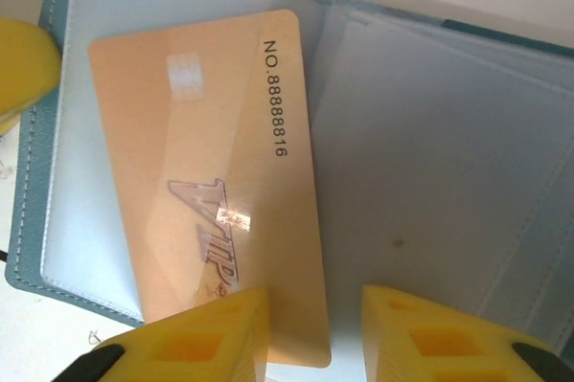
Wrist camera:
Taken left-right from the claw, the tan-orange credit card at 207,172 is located 1.1 inches left.
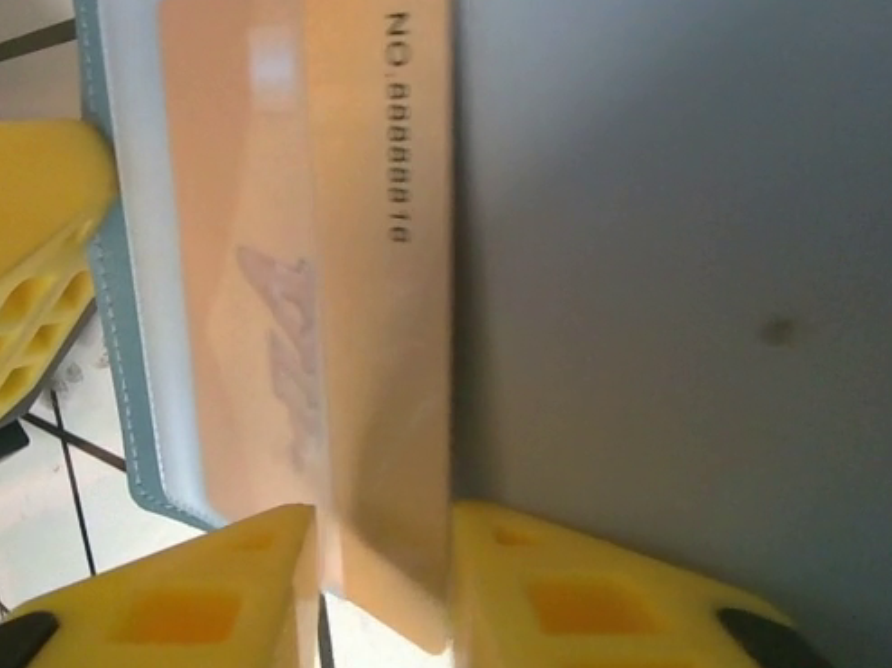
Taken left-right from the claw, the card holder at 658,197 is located 1.1 inches right.
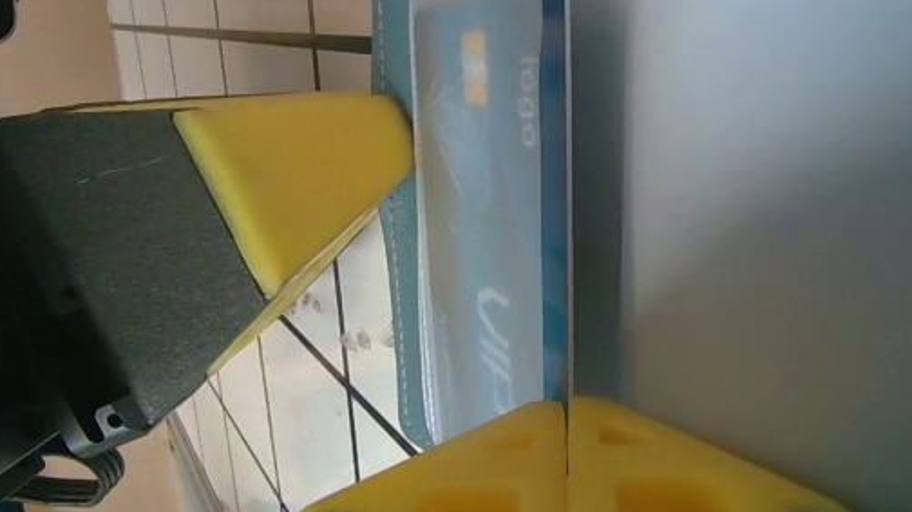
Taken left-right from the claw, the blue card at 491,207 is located 0.4 inches left.
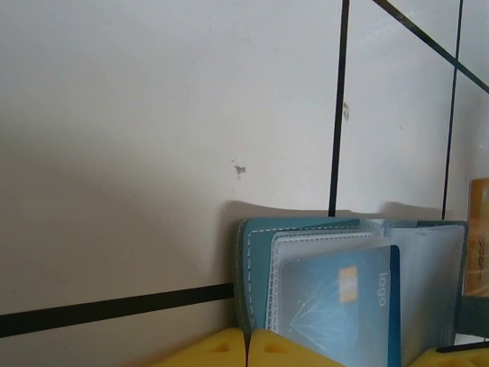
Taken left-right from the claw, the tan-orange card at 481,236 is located 6.0 inches right.
